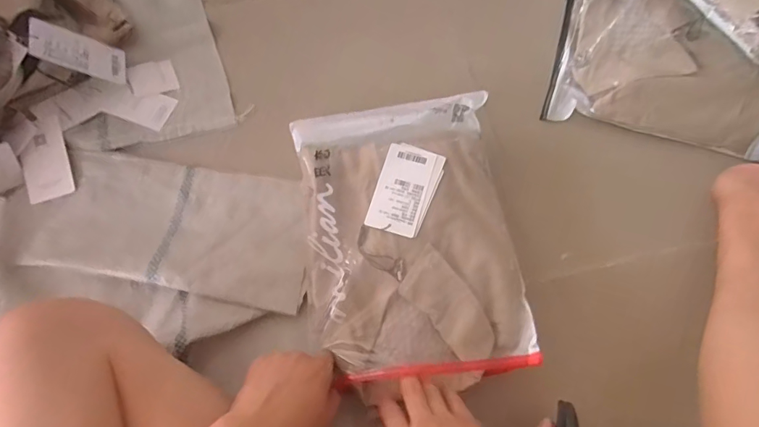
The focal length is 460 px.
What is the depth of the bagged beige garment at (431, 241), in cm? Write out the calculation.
Opposite edges: (397, 105), (456, 390)
Physical size ~ 37.0 cm
Size in pixels = sqrt((456 - 397)**2 + (390 - 105)**2) = 291 px
Distance from the camera = focal length * physical size / size in pixels = 460 * 37.0 / 291 = 58.5 cm
